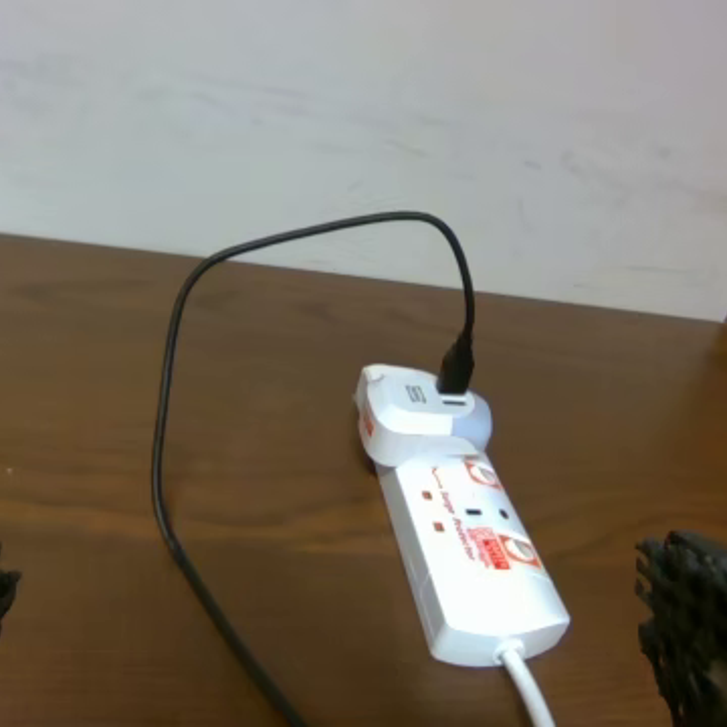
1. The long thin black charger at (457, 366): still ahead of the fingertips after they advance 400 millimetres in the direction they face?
No.
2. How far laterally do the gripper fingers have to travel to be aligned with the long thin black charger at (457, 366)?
7.8 centimetres to the right.
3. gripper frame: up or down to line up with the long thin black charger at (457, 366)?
Down.
